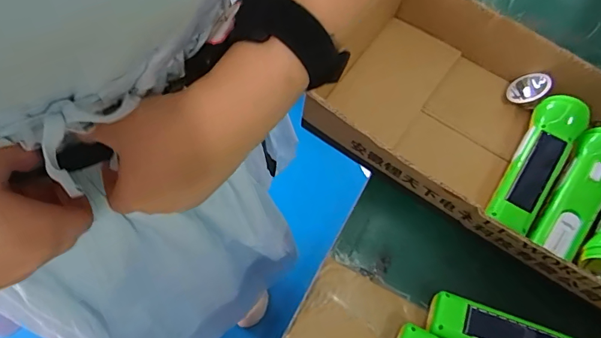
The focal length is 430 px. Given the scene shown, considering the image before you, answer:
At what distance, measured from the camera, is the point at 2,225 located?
211 millimetres

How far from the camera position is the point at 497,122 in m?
0.51

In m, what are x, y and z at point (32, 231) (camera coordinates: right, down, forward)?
(-0.147, 0.034, 0.223)

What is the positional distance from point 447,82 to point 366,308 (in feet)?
0.94

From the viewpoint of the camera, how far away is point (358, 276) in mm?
438

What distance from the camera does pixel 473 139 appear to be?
1.647 ft

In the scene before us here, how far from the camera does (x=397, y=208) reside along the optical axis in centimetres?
47.8

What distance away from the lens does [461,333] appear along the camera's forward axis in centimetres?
38.9

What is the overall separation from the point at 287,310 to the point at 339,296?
62.2 cm

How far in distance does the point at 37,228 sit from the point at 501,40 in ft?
1.67

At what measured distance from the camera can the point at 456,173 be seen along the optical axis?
503 mm

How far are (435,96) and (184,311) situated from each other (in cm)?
42.3

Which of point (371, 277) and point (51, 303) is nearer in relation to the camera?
point (51, 303)

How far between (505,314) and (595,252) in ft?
0.34

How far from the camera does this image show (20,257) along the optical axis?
0.23m

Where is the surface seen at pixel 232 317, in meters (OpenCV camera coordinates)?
(-0.117, 0.252, 0.707)

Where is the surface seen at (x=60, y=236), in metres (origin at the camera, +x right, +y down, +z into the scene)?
(-0.140, 0.039, 0.239)

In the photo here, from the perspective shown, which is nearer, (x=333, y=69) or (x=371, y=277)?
(x=333, y=69)

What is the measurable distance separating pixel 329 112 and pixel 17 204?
0.945 feet

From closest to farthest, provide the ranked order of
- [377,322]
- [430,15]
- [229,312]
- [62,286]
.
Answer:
[62,286] → [377,322] → [430,15] → [229,312]

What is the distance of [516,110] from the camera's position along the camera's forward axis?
20.53 inches

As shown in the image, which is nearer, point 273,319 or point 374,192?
point 374,192

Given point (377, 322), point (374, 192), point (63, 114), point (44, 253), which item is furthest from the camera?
point (374, 192)
